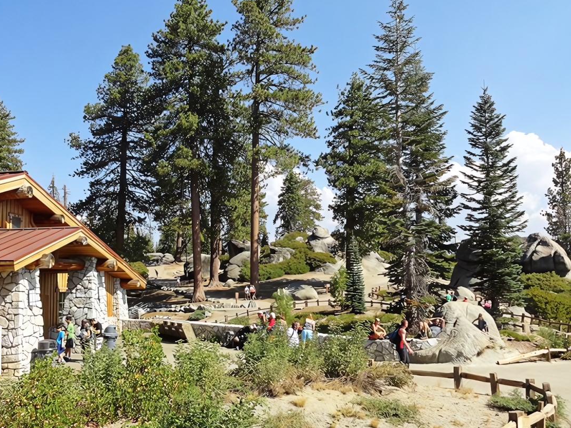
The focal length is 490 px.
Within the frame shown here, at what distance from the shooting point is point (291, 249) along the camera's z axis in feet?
164

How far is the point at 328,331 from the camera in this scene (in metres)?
20.1

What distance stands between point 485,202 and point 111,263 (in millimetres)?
25621

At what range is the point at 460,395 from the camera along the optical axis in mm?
12404

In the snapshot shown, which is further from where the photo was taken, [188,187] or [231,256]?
[231,256]

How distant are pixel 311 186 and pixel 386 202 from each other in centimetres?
5249

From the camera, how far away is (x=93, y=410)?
8.50 metres

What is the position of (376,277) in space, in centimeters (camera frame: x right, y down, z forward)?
(846, 593, 4576)

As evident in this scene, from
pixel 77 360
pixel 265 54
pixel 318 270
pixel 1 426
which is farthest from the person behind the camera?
pixel 318 270

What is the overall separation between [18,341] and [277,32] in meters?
26.4

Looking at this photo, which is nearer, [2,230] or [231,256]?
[2,230]

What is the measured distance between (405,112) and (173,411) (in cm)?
2187

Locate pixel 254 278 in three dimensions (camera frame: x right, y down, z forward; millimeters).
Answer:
(-2132, 4449, 33731)

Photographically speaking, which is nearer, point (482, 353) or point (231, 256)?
point (482, 353)

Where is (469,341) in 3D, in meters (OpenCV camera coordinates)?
(6.46, 4.47, 17.47)

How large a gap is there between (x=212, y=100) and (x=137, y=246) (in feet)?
37.4

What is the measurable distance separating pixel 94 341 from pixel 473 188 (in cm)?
2824

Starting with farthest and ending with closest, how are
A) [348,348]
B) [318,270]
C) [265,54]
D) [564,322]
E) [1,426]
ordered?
[318,270] → [265,54] → [564,322] → [348,348] → [1,426]

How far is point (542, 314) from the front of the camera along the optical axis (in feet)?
96.7

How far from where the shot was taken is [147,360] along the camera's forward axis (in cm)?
877

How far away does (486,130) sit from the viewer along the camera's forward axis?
36.5m

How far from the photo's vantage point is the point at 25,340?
12.8m

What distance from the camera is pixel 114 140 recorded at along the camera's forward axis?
36.5 meters
